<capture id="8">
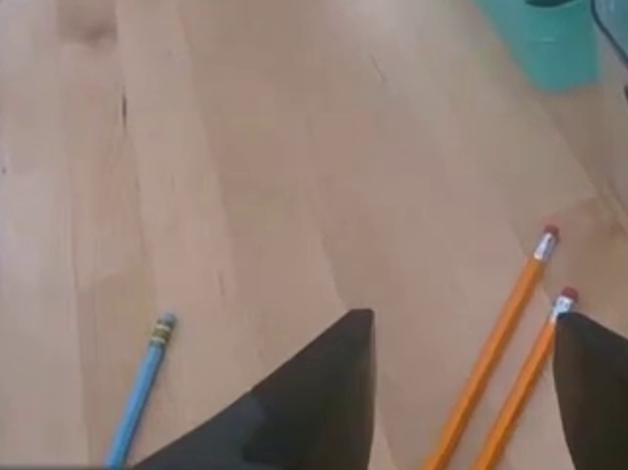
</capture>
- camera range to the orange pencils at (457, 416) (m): 0.264
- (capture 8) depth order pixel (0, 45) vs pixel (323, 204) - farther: pixel (0, 45)
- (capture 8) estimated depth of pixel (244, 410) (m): 0.071
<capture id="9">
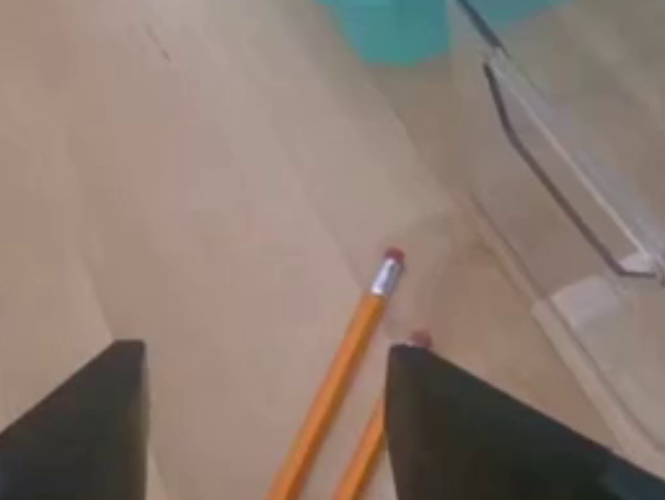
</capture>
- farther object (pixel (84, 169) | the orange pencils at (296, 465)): pixel (84, 169)
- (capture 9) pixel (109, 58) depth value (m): 0.382
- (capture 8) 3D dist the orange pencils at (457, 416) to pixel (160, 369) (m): 0.154
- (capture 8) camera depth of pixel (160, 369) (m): 0.331
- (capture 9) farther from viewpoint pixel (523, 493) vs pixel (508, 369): pixel (508, 369)
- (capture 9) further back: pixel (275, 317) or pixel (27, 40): pixel (27, 40)
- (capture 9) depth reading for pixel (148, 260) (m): 0.326
